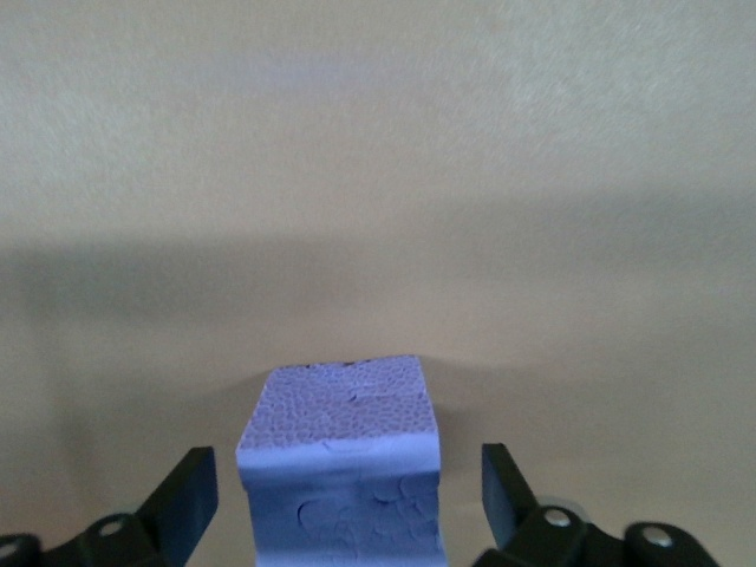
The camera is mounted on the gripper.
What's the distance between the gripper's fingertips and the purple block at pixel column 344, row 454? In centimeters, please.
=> 4.2 cm
